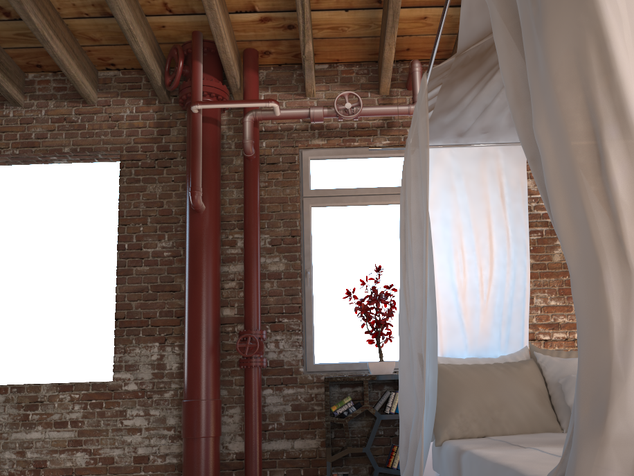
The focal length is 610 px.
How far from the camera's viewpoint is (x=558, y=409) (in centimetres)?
282

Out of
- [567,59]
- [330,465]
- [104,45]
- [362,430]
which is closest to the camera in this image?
[567,59]

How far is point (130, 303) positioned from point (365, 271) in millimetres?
1806

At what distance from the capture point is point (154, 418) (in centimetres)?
444

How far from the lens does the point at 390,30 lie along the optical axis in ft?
14.0

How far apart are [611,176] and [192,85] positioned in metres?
3.90

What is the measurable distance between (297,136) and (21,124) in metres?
2.20

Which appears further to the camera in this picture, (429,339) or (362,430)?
(362,430)

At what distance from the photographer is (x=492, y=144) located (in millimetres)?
3480

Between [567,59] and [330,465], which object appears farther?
[330,465]

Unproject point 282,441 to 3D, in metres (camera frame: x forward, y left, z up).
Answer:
(4.35, 0.25, -1.48)

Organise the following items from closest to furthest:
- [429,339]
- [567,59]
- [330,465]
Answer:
[567,59] < [429,339] < [330,465]

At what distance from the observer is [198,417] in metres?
4.11

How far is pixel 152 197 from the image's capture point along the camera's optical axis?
192 inches

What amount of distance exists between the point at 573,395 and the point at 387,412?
160cm

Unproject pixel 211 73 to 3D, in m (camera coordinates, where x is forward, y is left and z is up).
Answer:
(4.79, 0.80, 1.23)

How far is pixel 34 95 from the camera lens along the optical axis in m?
5.14

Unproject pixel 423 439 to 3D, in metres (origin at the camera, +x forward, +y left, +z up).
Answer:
(2.40, -0.43, -0.82)

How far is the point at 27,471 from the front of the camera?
14.3 ft

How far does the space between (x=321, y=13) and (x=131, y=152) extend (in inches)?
71.5

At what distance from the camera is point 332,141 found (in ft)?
16.2

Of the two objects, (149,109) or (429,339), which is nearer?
(429,339)

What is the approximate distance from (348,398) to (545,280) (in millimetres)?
1771
